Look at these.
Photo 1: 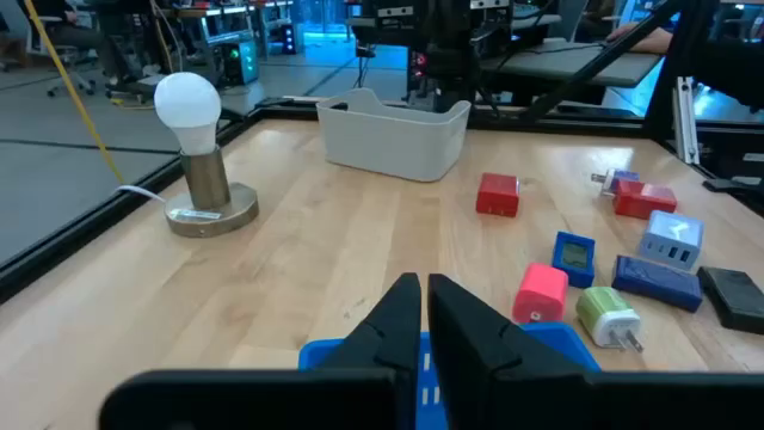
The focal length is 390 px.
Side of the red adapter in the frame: right.
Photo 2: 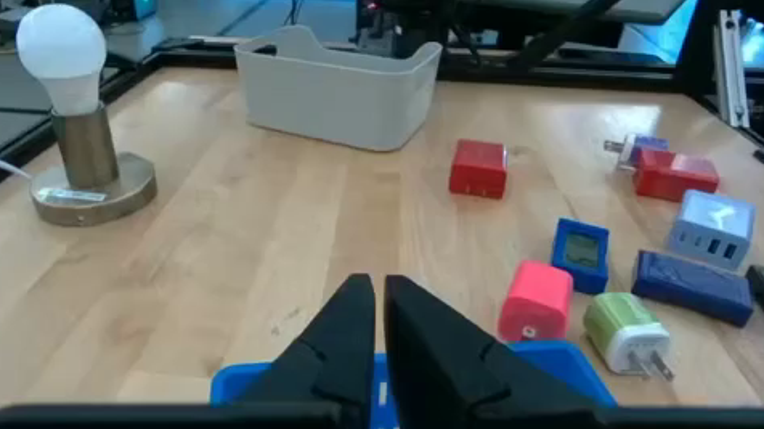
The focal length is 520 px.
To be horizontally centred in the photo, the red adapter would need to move left.
